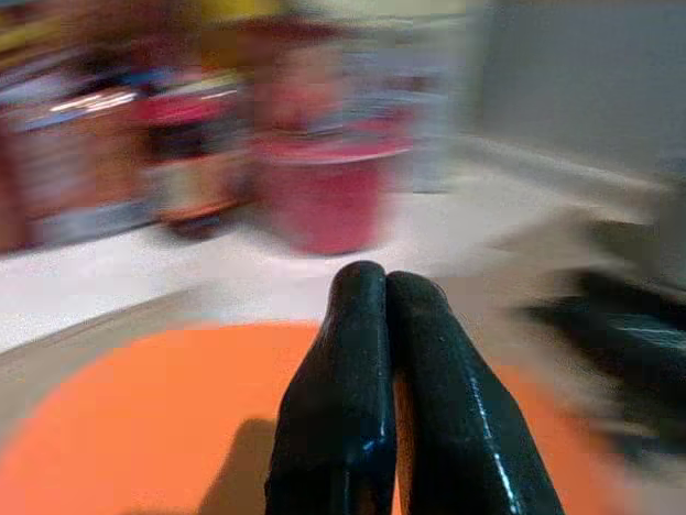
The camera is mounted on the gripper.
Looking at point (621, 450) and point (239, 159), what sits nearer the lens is point (621, 450).
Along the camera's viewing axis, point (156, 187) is 33.8cm out.
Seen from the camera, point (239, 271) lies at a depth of 33.5cm.
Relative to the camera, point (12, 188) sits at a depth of 31.9cm.
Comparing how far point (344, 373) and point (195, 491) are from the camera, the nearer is point (344, 373).
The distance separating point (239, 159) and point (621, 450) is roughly 29.5cm.
